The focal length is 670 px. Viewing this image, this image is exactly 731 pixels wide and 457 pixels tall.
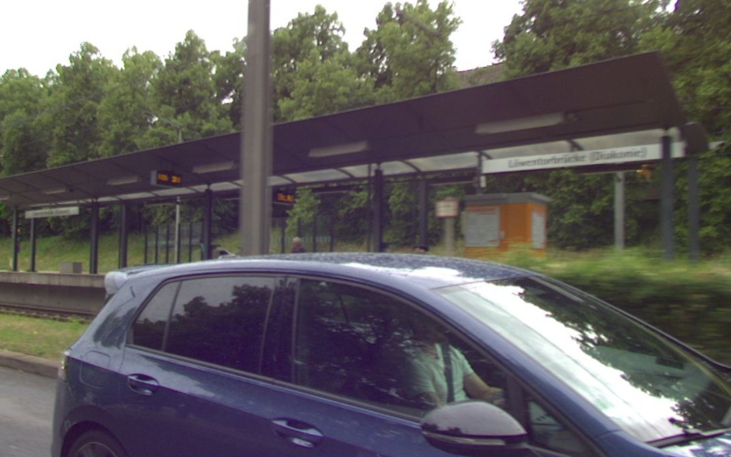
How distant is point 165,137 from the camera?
46.5 m

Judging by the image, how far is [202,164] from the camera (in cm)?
1748

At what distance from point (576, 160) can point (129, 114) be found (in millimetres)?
44366

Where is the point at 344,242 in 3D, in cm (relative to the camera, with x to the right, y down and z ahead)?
(-139, 86, 4143)

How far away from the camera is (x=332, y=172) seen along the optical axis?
1684cm

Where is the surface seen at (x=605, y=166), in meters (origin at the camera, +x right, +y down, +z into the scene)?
(4.78, -1.23, 14.27)

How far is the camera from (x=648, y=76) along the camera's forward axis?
433 inches

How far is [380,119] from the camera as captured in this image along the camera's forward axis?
1344 centimetres

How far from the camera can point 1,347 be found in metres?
9.00

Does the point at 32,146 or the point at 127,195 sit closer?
the point at 127,195

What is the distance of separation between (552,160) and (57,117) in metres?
50.7

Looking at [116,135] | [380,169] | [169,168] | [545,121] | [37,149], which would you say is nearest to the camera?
[545,121]

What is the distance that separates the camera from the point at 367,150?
46.2 feet

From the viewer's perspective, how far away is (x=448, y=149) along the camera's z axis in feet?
47.3

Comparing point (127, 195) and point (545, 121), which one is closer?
point (545, 121)

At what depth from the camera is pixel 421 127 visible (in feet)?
43.6

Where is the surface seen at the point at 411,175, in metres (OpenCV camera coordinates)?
(1.16, -1.34, 17.68)

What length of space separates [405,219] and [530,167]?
1006 inches

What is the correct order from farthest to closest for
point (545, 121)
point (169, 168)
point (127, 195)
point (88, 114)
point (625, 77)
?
1. point (88, 114)
2. point (127, 195)
3. point (169, 168)
4. point (545, 121)
5. point (625, 77)

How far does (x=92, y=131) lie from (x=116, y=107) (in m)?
6.57

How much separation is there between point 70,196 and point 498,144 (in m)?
14.1

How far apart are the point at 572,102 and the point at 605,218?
23465 mm

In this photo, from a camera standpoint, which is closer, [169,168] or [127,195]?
[169,168]
